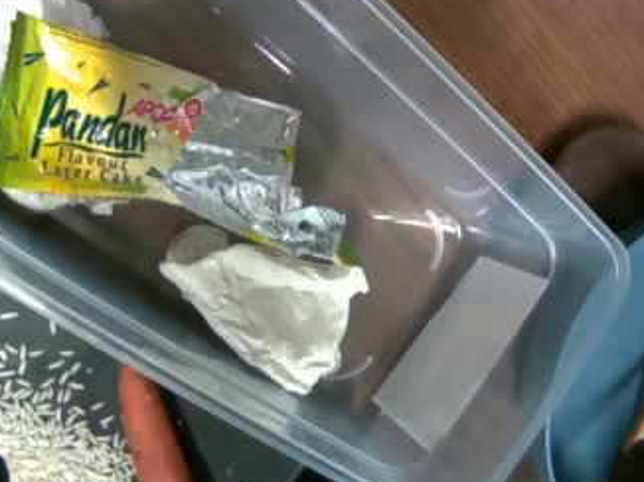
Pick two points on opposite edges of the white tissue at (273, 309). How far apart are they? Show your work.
Physical size ≈ 8.1 cm
Edge pixels: (160, 267), (341, 335)
Size in pixels = √((341 - 160)² + (335 - 267)²) = 193 px
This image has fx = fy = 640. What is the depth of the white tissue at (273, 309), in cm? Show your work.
Depth = focal length × physical size / size in pixels = 640 × 8.1 / 193 = 26.9 cm
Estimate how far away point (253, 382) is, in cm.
27.0
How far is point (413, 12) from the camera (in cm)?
30.6
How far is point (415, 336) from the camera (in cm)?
33.0
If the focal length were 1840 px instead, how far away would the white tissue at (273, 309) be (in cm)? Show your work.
Depth = focal length × physical size / size in pixels = 1840 × 8.1 / 193 = 77.2 cm
